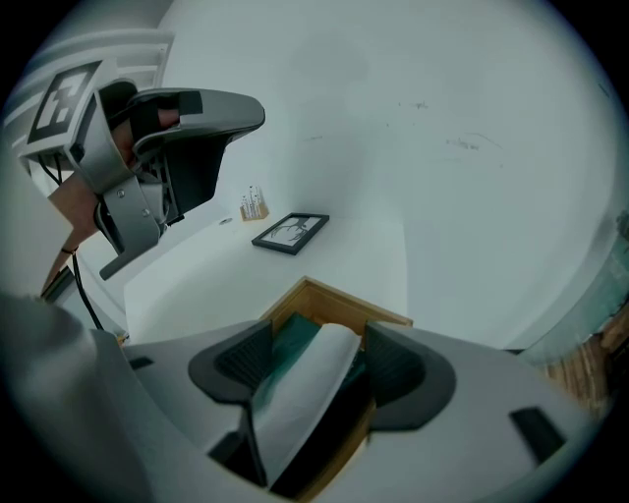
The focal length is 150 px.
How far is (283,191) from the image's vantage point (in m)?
0.481

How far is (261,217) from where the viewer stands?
1.768ft

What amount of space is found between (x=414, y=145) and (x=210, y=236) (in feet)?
2.265

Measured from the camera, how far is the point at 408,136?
250 millimetres

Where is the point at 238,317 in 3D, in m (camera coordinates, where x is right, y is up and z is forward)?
(-0.128, -0.111, 0.214)

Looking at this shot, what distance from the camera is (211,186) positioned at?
114mm

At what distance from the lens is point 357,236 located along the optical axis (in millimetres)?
357

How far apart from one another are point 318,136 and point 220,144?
0.334m

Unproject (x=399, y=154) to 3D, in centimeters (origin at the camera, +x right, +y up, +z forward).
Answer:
(19.3, 22.1, 28.3)

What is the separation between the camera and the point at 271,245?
14.13 inches

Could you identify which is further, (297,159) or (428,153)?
(297,159)

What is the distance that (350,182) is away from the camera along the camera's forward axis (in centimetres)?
37.4

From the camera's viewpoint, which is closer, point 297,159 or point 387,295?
point 387,295

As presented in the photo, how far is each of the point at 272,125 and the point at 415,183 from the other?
1.410ft

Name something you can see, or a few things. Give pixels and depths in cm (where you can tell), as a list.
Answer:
- white tissue sheet [305, 393]
- open light-wood box [323, 292]: 15.4 cm
- dark green tissue pack [290, 344]

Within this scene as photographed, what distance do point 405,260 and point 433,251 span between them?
0.182 meters

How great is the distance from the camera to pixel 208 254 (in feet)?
1.265

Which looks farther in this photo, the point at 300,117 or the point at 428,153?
the point at 300,117
